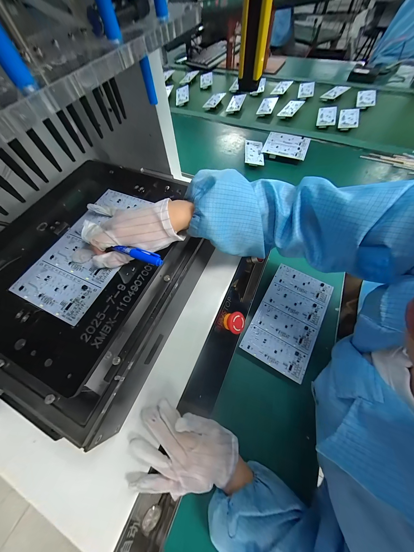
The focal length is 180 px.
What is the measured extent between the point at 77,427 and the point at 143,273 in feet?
0.618

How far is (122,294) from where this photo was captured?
24.6cm

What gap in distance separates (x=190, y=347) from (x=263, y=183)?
282mm

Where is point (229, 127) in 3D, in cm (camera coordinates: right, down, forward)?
(8.1, -53.8, 66.4)

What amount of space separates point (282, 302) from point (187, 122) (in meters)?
0.750

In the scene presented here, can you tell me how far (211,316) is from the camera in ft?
1.100

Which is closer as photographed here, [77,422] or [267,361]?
[77,422]

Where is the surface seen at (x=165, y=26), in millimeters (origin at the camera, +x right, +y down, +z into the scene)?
(-34, -208, 153)

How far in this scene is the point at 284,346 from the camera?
36.6cm

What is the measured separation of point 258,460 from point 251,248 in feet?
1.149

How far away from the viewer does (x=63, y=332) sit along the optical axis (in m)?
0.226

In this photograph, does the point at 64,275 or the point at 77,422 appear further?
the point at 64,275

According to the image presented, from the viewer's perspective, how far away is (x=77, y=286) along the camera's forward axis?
0.255 meters

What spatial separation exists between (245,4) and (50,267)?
1.280 ft

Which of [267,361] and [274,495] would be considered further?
[267,361]

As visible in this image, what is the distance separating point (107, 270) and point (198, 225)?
0.147 metres

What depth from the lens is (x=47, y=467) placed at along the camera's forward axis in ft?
0.818

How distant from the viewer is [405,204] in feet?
0.629

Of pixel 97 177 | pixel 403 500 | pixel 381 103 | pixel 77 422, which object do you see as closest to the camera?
pixel 403 500

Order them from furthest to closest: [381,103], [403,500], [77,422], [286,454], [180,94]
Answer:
1. [381,103]
2. [180,94]
3. [286,454]
4. [77,422]
5. [403,500]

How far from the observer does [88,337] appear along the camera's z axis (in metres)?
0.223

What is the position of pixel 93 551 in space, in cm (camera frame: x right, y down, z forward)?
(-13.2, 31.9, 21.3)

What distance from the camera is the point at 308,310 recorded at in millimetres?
397
